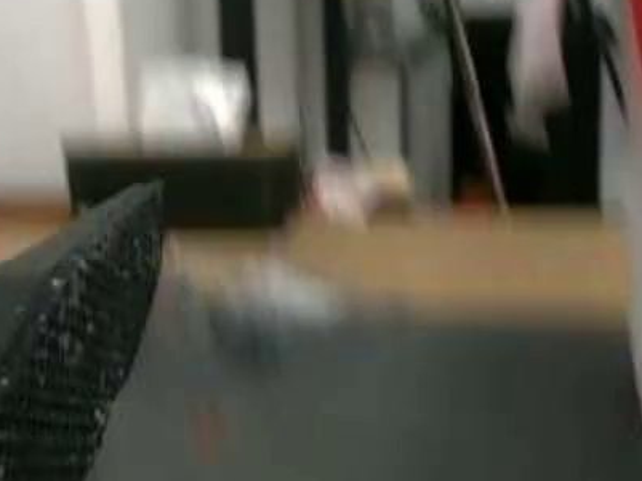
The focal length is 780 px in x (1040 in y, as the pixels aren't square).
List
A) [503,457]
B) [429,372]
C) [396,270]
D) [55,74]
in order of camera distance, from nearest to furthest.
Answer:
1. [503,457]
2. [429,372]
3. [396,270]
4. [55,74]

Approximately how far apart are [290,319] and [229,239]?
0.246 metres

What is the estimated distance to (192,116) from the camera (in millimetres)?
868

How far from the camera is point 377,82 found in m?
1.899

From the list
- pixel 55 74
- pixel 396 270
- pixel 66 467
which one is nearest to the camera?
pixel 66 467

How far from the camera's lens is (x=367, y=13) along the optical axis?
2012 mm

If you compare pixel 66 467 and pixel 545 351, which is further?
pixel 545 351

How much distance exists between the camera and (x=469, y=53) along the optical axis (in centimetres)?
280.6

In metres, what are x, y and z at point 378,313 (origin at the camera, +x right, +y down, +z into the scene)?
(0.049, 0.044, 0.634)

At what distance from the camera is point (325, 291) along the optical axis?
0.682m

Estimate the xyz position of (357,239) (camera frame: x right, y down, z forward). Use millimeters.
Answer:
(42, -2, 815)

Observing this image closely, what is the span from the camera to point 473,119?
2.733 metres

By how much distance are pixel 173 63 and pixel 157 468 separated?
657 millimetres

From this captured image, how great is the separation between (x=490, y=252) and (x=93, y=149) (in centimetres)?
42.0

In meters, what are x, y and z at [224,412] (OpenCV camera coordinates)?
(-0.058, 0.080, 0.506)

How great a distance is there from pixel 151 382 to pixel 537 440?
0.264 metres

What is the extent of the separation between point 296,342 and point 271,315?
0.028 metres

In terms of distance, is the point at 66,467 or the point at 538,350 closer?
the point at 66,467

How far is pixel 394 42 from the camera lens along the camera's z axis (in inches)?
76.01

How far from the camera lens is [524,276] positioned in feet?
2.248

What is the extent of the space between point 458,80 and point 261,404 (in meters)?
2.378

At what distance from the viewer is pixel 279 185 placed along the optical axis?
834 millimetres

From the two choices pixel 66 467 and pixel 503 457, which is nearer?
pixel 66 467
